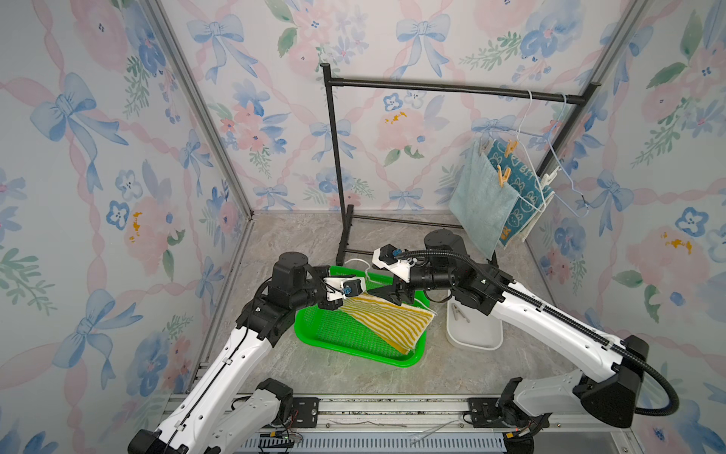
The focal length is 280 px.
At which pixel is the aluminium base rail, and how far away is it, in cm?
(321, 425), 74.9 cm
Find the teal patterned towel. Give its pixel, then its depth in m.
(511, 165), 0.853 m
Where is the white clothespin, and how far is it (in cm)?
(547, 178), 74.9 cm
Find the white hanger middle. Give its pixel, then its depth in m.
(532, 164), 0.702 m
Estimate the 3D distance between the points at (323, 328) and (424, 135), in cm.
74.9
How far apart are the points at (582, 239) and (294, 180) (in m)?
1.040
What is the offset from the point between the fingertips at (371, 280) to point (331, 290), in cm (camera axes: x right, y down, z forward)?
-9.1, 1.7, -4.0
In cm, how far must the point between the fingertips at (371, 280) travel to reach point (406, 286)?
10.6
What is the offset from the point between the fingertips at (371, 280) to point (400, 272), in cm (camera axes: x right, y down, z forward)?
5.7, -2.7, -9.3
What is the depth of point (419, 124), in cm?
96.8
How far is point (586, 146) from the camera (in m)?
0.897
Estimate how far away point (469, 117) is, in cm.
94.8
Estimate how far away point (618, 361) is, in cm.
40.8
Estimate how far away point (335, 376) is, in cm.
82.0
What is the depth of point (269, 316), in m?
0.504
